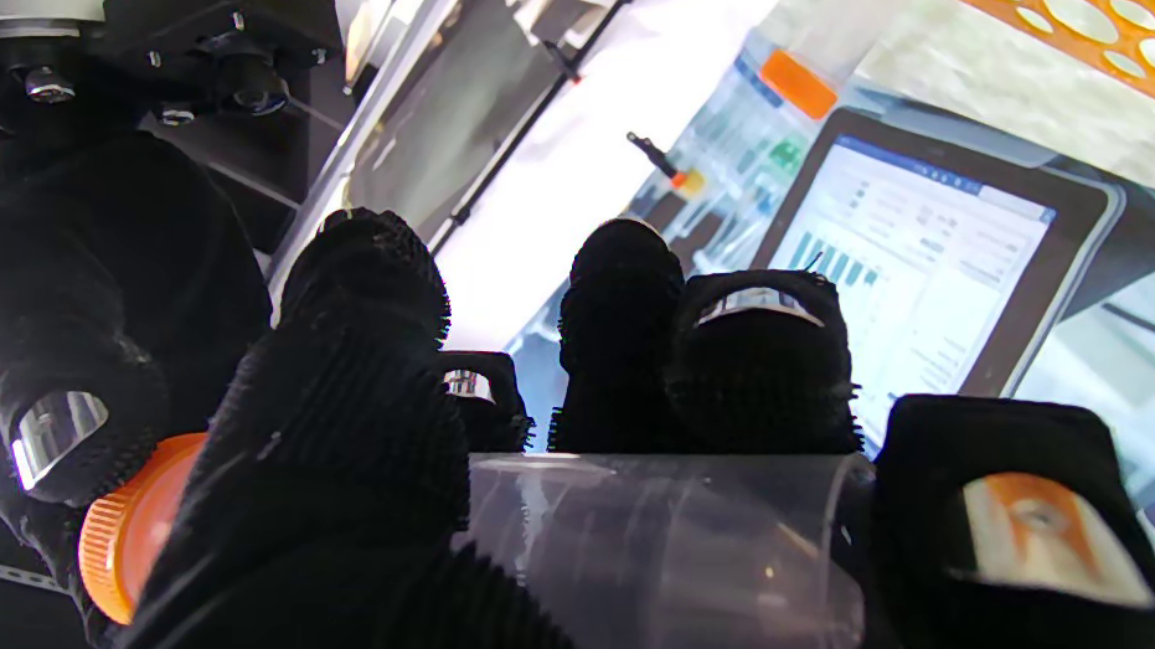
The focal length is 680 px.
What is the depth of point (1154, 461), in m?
0.53
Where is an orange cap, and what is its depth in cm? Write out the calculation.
Position in the image: (789, 78)
Opposite edges: (767, 61), (830, 109)
Apparent size = √((830 − 767)² + (109 − 61)²) = 79 px
Physical size ≈ 3.3 cm
Depth = focal length × physical size ÷ apparent size = 680 × 3.3 ÷ 79 = 28.4 cm
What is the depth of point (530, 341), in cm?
112.8
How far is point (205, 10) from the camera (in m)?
0.15
